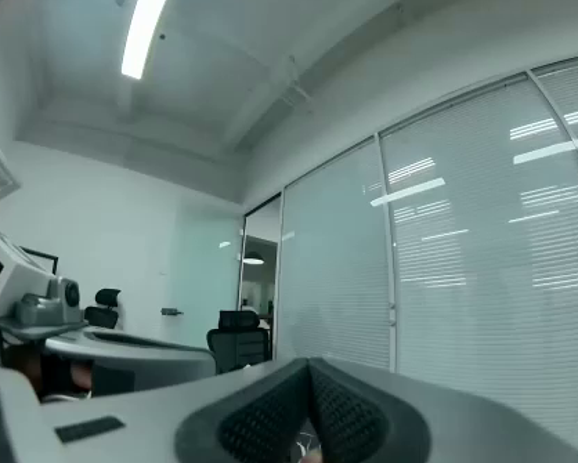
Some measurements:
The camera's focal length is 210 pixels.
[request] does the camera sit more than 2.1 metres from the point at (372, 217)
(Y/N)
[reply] N.
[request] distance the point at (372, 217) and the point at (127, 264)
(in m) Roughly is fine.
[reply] 2.4 metres.
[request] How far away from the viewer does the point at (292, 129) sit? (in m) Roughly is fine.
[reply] 2.4 metres.
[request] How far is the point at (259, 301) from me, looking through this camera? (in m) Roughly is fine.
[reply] 2.6 metres.
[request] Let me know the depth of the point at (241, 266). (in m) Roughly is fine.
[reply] 2.6 metres.
